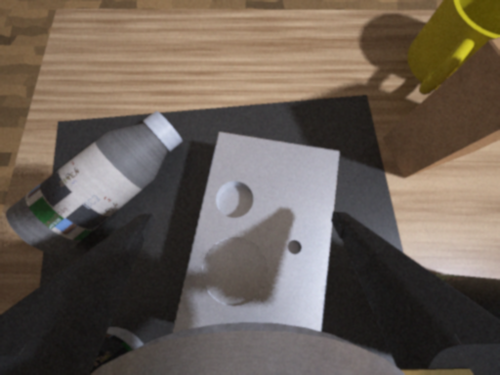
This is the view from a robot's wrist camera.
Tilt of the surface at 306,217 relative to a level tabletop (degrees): 0
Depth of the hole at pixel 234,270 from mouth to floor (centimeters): 0.3
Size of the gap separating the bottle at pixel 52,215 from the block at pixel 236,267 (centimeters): 3.1
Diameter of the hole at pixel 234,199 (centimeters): 2.6
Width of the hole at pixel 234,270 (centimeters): 4.2
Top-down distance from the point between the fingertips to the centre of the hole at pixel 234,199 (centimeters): 1.8
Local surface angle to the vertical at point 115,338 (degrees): 1
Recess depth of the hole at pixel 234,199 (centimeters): 1.3
